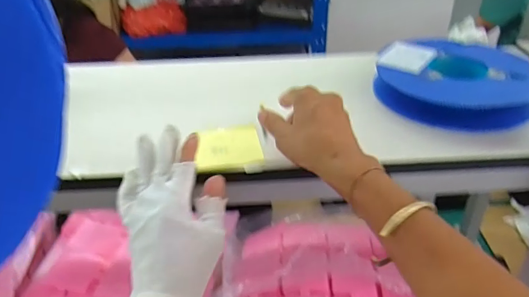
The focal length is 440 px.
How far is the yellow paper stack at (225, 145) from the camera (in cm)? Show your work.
Edge pixels: (195, 156), (261, 147)
Actual span ≈ 7.7 cm
Span in the image = √((261 - 195)² + (156 - 147)²) = 67 px
Depth = focal length · actual span / span in the image = 440 · 7.7 / 67 = 50.6 cm
